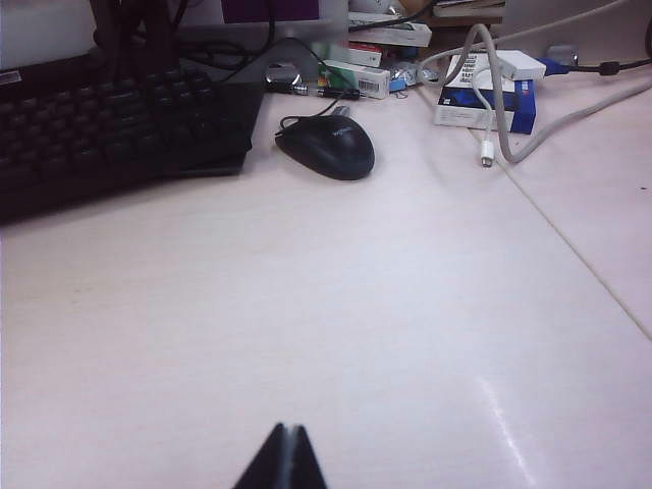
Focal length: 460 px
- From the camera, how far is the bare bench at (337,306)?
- Close to 0.29 metres.
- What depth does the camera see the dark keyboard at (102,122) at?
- Looks like 0.40 metres.
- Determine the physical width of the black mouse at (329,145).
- The black mouse at (329,145): about 0.06 metres.
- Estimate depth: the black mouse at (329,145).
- It's about 0.39 metres away.
